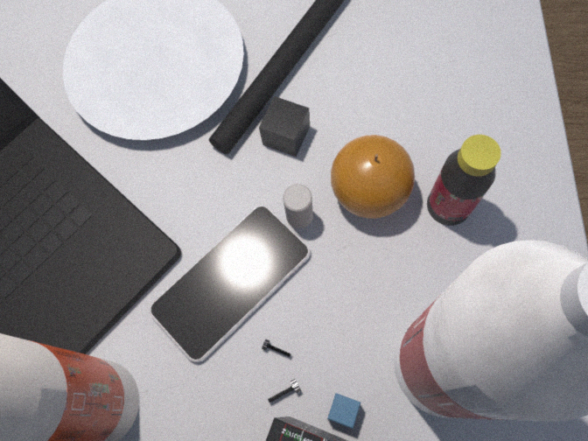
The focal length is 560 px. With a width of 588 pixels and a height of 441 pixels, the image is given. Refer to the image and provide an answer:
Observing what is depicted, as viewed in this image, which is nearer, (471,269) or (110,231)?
(471,269)

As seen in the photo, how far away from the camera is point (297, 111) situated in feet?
1.78

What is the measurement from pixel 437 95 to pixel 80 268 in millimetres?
397

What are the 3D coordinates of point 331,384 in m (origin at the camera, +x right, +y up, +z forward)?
(0.033, -0.145, 0.495)

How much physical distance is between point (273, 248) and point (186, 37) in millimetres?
265

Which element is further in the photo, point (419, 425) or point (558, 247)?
point (419, 425)

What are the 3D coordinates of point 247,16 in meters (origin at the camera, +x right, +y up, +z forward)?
(-0.053, 0.230, 0.629)

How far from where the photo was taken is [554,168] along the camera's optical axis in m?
0.55

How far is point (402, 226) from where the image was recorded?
540mm

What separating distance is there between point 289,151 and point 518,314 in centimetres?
35.6

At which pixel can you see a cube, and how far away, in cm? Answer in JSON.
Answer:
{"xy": [284, 126], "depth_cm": 53.9}

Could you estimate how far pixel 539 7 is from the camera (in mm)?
613

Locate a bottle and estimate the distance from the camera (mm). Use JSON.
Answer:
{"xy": [464, 180], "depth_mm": 452}

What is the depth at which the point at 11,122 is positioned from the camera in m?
0.57

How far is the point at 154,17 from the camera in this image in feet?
2.05

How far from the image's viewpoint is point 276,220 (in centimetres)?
53.9

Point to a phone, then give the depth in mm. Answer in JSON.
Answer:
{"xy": [229, 283], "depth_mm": 521}

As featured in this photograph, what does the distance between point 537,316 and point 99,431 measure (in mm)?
337

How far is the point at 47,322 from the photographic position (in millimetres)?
514
